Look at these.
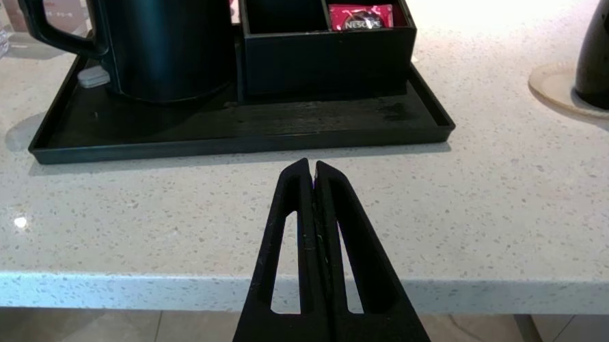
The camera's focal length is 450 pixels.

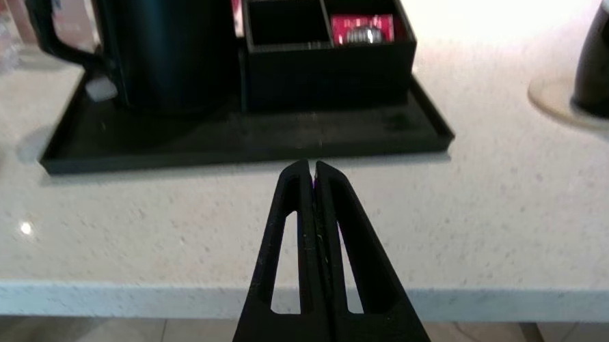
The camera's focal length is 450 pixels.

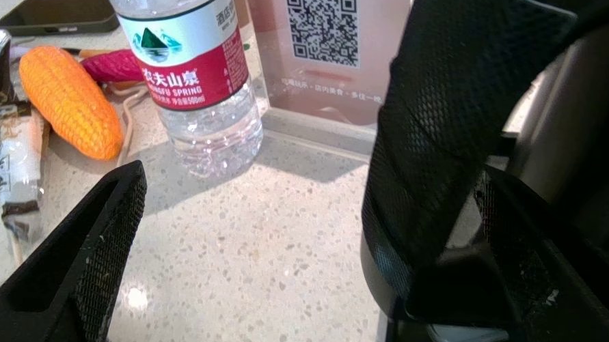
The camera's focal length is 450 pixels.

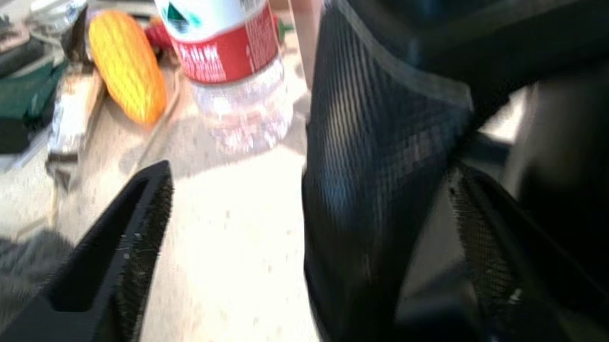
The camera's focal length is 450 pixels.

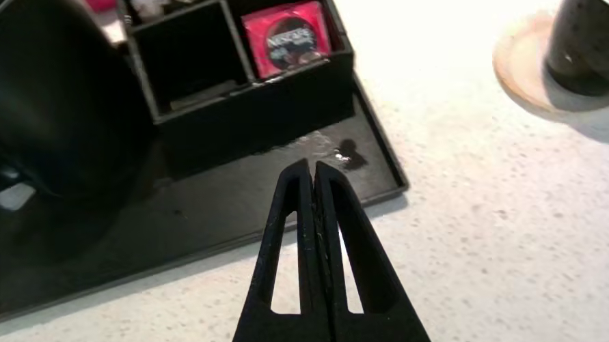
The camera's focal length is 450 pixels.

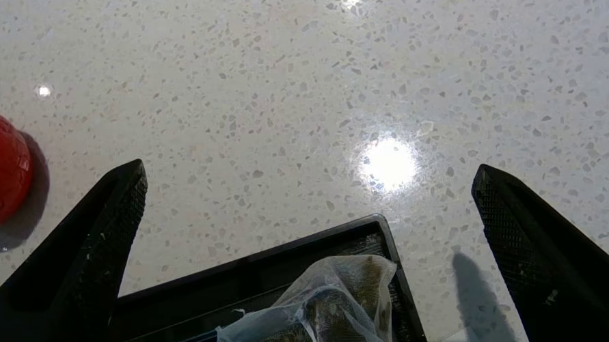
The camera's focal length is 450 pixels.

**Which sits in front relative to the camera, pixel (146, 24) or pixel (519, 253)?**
Pixel (519, 253), by the look of it.

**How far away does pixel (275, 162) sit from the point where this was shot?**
Somewhere near 22.9 cm.

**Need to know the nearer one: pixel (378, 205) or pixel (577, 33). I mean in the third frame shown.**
I'd say pixel (577, 33).

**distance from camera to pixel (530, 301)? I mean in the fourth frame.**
Approximately 8.6 cm.

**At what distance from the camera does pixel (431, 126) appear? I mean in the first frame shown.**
The depth is 38.7 cm.

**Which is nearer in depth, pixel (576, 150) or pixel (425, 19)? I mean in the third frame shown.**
That would be pixel (425, 19).

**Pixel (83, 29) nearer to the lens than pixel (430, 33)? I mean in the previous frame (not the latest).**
Yes

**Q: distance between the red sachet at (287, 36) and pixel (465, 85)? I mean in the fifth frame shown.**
Estimated: 16.3 cm.

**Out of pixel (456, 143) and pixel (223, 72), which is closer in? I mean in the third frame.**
Pixel (456, 143), by the look of it.

